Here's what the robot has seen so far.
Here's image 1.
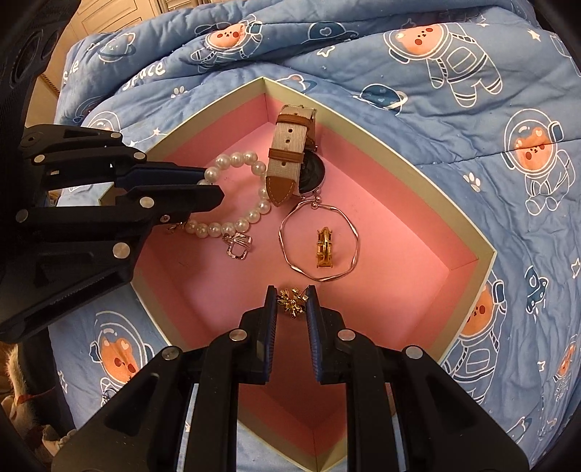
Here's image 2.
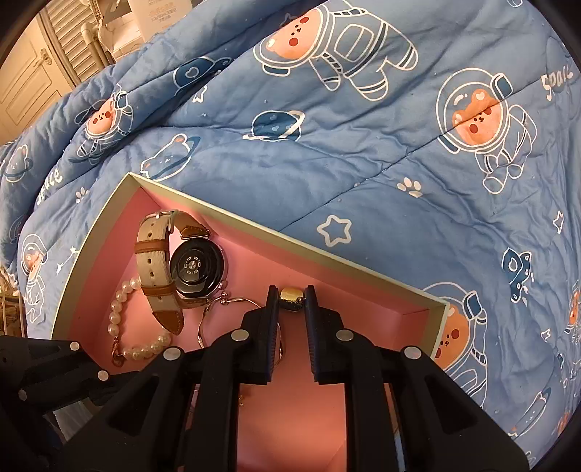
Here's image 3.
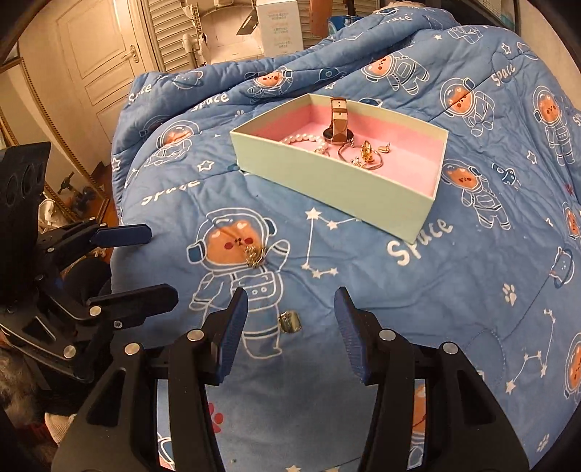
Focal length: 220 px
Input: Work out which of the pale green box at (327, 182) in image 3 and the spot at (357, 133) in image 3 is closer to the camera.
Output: pale green box at (327, 182) in image 3
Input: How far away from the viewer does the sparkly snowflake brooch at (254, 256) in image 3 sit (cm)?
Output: 16.6
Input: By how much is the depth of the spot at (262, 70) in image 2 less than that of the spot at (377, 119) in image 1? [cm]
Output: 4.3
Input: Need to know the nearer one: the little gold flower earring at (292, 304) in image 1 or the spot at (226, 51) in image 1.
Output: little gold flower earring at (292, 304) in image 1
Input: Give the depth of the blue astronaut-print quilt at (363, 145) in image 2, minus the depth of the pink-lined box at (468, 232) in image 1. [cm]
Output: 5.9
